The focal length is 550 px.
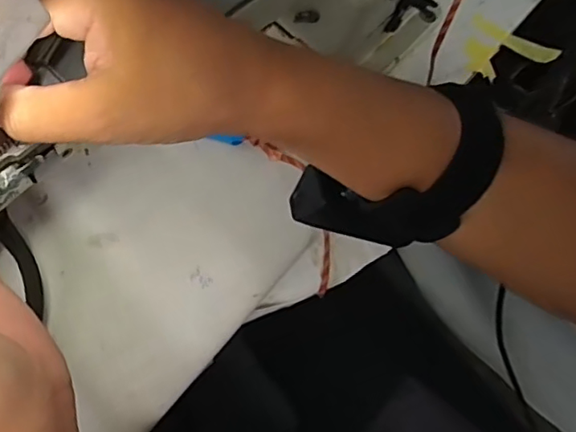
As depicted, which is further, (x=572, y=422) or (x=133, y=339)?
(x=572, y=422)

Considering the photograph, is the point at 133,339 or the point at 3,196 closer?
the point at 3,196

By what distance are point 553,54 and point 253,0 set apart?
33.1 centimetres

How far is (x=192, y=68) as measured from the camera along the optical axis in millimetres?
210

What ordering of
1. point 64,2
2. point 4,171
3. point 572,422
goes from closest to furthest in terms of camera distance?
point 64,2 → point 4,171 → point 572,422

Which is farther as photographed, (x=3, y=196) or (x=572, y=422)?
(x=572, y=422)

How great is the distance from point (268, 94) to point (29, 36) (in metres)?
0.106

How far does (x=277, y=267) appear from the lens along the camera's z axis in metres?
0.386

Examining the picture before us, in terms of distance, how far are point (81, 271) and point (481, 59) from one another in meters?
0.388

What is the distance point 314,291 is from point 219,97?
219mm

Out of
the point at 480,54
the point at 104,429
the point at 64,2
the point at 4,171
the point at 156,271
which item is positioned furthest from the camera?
the point at 480,54

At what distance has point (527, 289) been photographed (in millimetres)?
295

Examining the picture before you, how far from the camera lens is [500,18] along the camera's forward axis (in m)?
0.527

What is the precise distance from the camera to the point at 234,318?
37.0 centimetres

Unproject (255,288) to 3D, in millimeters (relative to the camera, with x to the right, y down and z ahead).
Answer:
(-24, 45, 378)

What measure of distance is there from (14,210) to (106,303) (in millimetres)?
89

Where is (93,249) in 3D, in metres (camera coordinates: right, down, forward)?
(-0.131, 0.021, 0.365)

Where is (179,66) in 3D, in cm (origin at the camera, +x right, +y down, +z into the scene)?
(-4.3, -5.9, 20.8)

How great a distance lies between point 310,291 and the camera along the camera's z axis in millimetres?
409

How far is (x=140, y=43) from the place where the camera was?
0.661 feet

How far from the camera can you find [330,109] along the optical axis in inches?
9.35

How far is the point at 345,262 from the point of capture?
43.1 cm

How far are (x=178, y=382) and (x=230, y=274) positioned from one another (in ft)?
0.240
